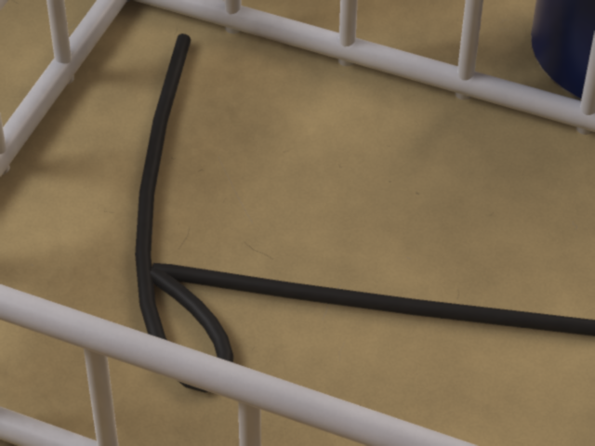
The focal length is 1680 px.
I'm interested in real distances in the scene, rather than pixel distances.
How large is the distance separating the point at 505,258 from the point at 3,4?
19.0cm

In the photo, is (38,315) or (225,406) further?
(225,406)

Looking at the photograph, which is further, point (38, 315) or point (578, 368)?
point (578, 368)

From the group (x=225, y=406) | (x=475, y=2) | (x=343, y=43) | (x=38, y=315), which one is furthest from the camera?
(x=343, y=43)

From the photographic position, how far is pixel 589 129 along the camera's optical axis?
612mm

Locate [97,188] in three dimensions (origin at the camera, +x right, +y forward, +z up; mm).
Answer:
(-71, 597, 12)

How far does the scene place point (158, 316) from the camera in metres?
0.55

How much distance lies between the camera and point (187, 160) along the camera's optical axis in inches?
23.86

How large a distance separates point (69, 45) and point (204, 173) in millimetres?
72

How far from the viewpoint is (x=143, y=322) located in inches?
21.92

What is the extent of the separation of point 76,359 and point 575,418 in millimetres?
162

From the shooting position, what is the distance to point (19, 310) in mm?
465

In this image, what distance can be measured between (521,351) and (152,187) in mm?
142

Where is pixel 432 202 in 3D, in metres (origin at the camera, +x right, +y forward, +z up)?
(0.048, 0.594, 0.007)

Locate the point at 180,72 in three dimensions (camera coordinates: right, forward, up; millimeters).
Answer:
(-44, 631, 56)

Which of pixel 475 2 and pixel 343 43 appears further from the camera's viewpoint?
pixel 343 43

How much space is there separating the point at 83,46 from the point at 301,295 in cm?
14.1

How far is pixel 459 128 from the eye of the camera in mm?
618

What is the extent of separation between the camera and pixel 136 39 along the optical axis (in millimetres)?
648

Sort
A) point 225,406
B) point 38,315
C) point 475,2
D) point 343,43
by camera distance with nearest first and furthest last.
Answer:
point 38,315, point 225,406, point 475,2, point 343,43

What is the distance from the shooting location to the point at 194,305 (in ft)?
1.82

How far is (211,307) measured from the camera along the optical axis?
0.56 metres

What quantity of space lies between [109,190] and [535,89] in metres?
0.16
